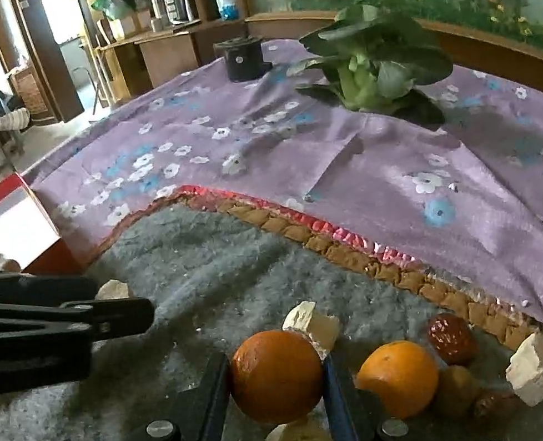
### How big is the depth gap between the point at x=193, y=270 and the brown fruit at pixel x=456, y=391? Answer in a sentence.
It's 92mm farther away.

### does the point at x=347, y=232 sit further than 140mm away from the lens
yes

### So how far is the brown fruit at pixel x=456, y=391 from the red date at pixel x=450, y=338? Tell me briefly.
Roughly 28mm.

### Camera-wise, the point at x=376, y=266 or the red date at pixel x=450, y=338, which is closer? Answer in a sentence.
The red date at pixel x=450, y=338 is closer to the camera.

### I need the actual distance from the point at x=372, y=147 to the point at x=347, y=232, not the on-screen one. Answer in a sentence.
The distance is about 120mm.

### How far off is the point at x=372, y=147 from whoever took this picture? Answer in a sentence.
The depth is 289mm.

